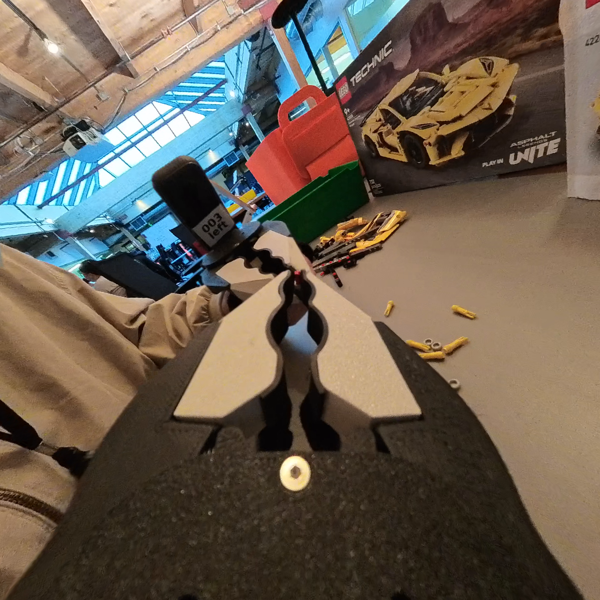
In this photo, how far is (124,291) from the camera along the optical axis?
6.747 feet

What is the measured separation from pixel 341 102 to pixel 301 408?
629 millimetres

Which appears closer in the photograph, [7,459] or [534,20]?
[7,459]

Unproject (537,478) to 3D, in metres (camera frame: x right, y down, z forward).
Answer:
(0.119, 0.090, 0.126)

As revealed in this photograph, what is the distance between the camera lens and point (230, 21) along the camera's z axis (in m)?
4.02

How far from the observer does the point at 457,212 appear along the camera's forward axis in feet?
1.22

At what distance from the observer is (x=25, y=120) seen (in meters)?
3.60

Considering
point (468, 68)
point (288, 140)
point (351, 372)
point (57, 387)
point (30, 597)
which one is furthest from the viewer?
point (288, 140)

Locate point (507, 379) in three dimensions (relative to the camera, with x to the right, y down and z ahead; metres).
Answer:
(0.138, 0.053, 0.168)

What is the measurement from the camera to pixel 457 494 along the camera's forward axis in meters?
0.05

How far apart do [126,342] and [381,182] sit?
605mm

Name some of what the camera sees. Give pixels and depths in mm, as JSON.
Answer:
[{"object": "partly built yellow assembly", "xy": [360, 233], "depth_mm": 475}]

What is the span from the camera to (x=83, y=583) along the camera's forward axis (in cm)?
3.8

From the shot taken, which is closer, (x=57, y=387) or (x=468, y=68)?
(x=57, y=387)

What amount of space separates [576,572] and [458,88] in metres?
0.50

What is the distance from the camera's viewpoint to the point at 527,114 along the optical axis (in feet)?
1.04

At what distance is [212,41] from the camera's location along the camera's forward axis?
4.10 m

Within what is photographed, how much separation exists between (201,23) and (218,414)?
597.7cm
